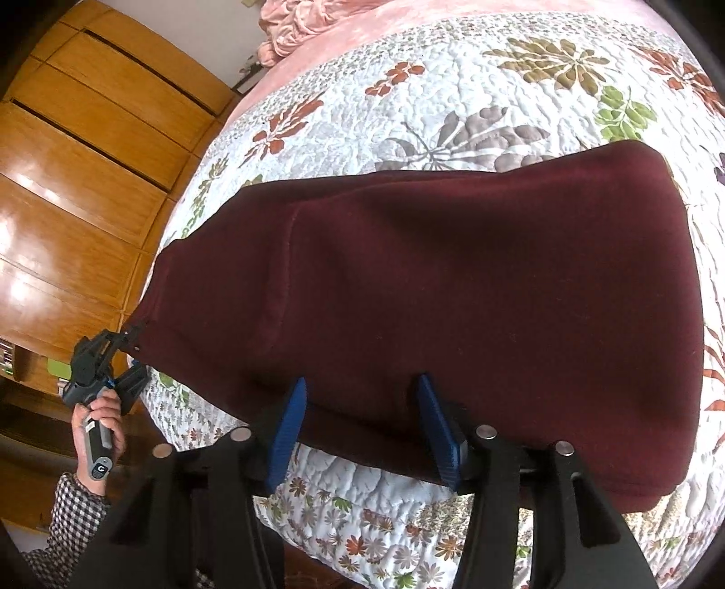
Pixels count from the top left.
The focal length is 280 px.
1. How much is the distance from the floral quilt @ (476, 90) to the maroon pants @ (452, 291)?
~0.200 meters
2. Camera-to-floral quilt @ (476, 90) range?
~0.175 meters
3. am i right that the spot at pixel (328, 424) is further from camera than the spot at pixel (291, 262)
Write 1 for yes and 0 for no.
0
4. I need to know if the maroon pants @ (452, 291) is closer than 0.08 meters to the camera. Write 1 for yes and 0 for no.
0
